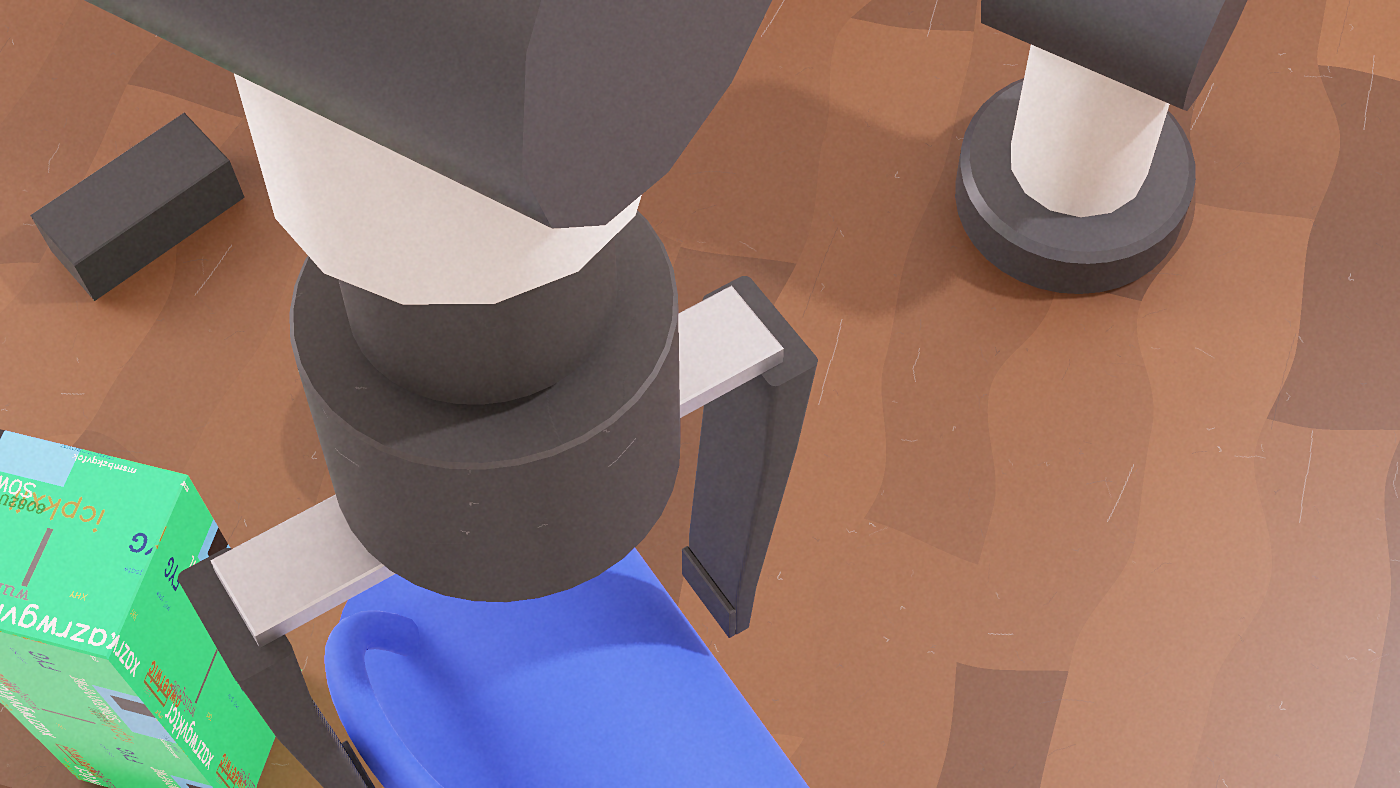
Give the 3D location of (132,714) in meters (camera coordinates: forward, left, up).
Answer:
(0.709, 0.204, -0.115)

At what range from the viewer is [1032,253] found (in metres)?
0.91

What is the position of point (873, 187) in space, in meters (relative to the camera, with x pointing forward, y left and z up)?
(0.967, -0.085, 0.101)

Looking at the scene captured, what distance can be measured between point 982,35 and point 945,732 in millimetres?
371

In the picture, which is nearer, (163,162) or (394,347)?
(394,347)

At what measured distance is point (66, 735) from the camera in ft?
2.52

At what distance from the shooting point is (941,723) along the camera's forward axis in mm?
839

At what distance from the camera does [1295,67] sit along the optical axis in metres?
0.99

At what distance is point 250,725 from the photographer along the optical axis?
2.645ft

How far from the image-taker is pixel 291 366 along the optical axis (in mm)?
927

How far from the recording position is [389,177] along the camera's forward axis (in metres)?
0.29

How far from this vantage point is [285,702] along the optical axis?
40.3cm

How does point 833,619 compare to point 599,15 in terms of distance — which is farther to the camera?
point 833,619

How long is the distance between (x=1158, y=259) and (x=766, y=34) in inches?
9.17

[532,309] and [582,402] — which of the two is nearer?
[532,309]

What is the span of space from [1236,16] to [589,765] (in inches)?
19.33

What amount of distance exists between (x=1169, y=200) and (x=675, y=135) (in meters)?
0.67
